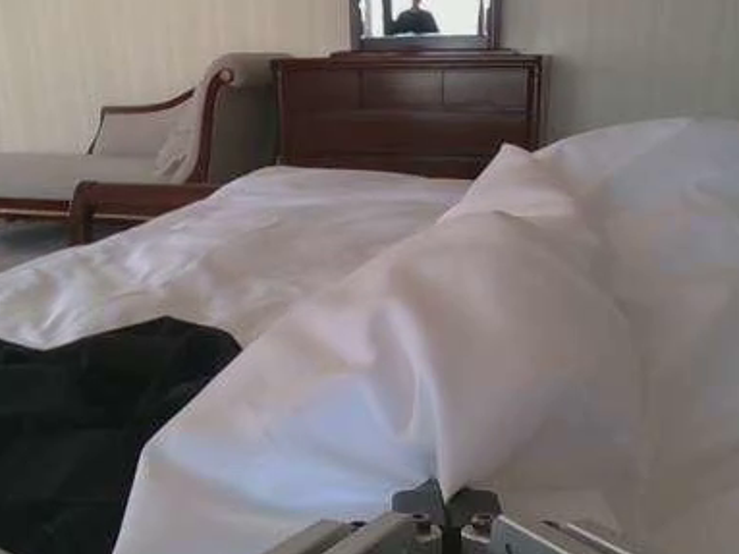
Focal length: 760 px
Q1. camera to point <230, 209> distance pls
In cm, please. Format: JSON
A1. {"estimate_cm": 143.0}

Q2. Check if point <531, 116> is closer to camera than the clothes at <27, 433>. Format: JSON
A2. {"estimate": false}

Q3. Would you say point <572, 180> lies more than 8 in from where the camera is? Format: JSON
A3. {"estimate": true}

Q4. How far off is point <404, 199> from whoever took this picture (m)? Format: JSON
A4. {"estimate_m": 1.449}

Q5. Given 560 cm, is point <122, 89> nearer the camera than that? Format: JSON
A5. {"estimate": true}

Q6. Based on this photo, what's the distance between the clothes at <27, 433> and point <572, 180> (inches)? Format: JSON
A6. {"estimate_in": 16.0}

